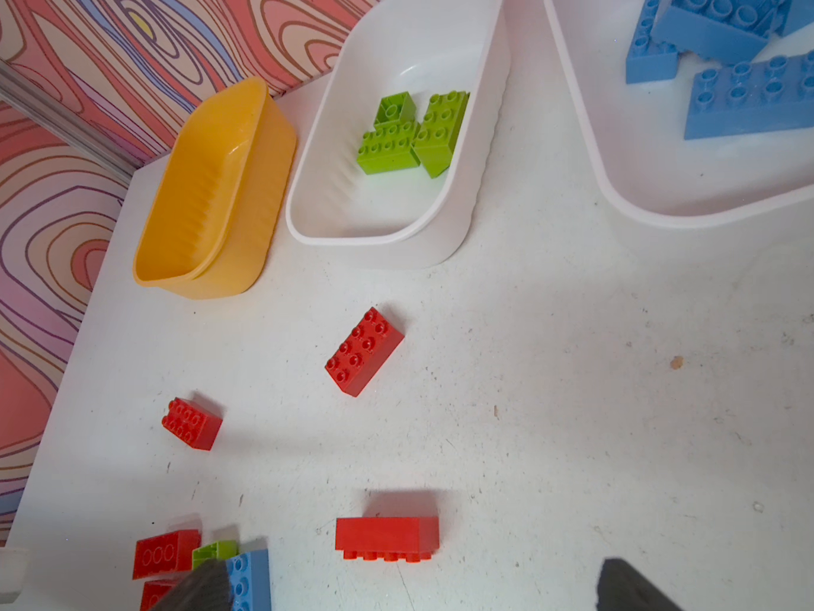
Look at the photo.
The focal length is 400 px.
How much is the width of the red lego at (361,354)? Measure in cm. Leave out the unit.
3.6
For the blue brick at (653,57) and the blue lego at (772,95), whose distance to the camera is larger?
blue brick
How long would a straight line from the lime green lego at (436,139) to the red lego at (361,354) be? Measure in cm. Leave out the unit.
16.9
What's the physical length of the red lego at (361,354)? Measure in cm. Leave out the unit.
6.3
